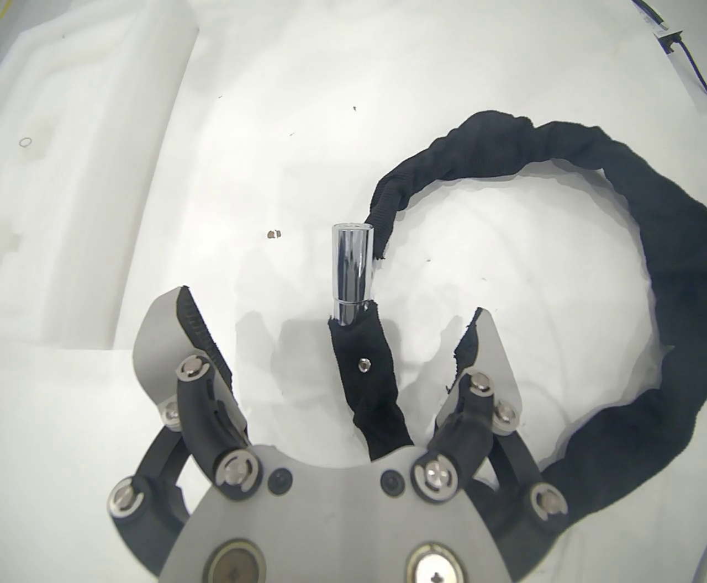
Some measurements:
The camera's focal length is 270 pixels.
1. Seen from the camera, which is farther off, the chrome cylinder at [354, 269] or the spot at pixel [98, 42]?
I think the spot at pixel [98, 42].
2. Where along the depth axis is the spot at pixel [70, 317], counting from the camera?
Maybe 14.9 centimetres.
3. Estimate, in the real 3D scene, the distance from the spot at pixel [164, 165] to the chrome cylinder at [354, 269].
They're about 18.9 centimetres apart.
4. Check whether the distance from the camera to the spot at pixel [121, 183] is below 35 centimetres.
yes
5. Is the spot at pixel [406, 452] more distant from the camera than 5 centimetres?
yes
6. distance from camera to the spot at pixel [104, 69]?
Approximately 18.9 centimetres.
